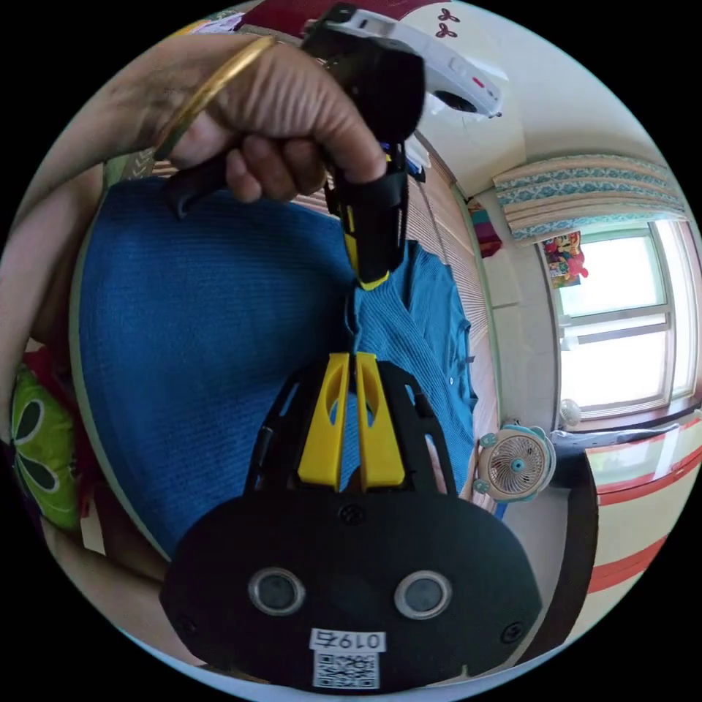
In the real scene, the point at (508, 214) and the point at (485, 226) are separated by 25.4 centimetres, point to point.
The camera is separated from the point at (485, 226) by 132.4 centimetres.
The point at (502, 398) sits 154.4 centimetres from the camera.
